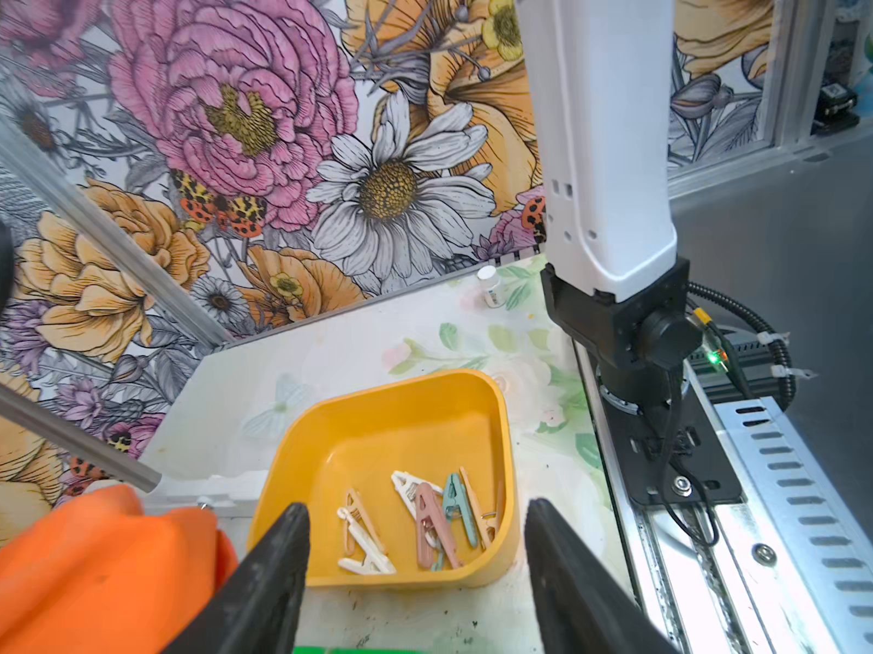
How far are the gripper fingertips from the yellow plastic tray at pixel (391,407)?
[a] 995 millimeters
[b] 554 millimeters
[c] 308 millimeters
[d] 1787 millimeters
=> [c]
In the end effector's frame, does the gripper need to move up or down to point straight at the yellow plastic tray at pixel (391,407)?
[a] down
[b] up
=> [a]
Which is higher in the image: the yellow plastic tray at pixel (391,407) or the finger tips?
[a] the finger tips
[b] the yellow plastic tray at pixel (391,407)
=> [b]
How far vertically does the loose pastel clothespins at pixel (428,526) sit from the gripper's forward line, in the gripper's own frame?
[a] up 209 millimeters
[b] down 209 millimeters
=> [b]
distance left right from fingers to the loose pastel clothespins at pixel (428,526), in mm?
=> Right 6 millimeters.
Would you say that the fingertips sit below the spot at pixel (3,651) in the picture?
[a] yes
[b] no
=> [b]
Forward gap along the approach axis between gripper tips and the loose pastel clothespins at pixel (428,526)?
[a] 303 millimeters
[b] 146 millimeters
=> [b]
